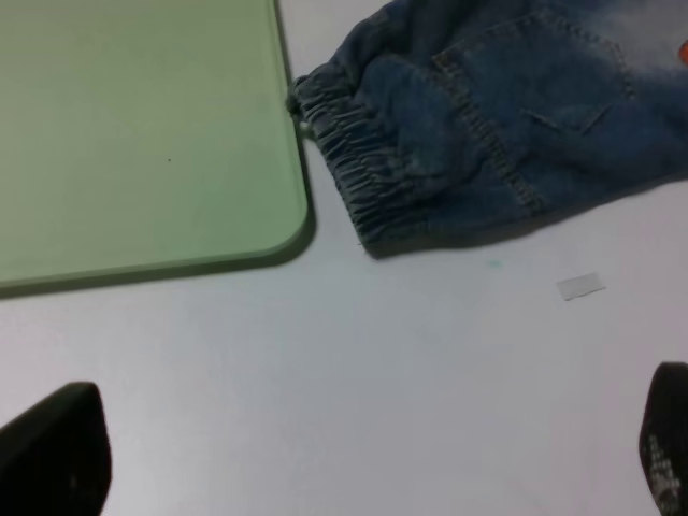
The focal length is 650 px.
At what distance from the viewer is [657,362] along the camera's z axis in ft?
1.255

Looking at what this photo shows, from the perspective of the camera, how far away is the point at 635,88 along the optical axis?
47.7 cm

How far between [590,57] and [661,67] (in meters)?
0.054

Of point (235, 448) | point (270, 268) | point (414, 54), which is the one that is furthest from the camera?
point (414, 54)

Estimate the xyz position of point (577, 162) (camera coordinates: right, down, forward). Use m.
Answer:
(0.155, -0.061, 0.436)

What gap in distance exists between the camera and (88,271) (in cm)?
38.8

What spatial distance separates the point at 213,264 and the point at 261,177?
0.226ft

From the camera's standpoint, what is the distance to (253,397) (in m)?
0.360

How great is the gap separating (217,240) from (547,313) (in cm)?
20.5

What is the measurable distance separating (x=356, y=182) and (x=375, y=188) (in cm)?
1.2

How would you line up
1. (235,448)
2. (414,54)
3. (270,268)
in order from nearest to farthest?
(235,448) → (270,268) → (414,54)

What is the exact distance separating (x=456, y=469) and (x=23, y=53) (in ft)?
1.339

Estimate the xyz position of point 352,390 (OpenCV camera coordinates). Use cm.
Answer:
(0.5, 7.6, 36.5)

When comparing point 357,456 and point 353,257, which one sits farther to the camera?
point 353,257

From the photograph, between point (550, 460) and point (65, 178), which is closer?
point (550, 460)

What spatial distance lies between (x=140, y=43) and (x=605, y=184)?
0.345 metres

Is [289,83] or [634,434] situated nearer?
[634,434]

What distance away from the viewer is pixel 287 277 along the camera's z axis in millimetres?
400

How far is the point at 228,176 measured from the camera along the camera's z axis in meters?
0.429

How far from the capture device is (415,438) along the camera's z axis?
354 millimetres

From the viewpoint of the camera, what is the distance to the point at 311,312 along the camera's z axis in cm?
38.8

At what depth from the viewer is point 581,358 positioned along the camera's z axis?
0.382 metres

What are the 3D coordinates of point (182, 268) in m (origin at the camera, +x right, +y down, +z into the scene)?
(-0.097, 0.008, 0.396)
